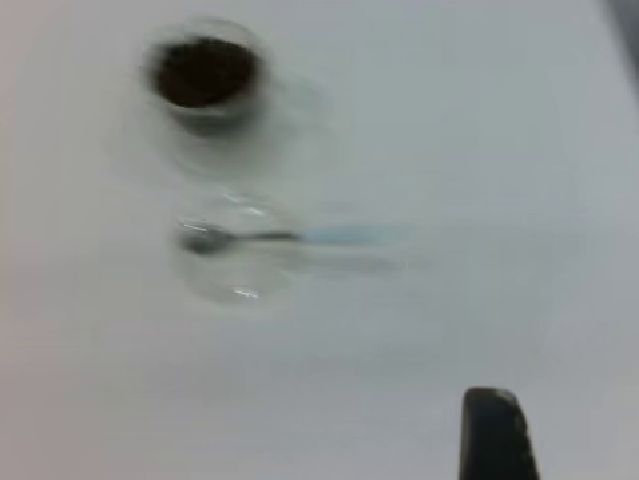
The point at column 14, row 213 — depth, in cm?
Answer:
44.8 centimeters.
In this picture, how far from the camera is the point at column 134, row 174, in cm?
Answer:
45.7 centimeters.
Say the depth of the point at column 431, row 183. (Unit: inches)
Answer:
17.5 inches.
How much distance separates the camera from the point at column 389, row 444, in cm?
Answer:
37.0 centimeters.
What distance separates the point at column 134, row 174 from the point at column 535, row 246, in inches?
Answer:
8.7 inches.
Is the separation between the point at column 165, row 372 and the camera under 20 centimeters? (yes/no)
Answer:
No.
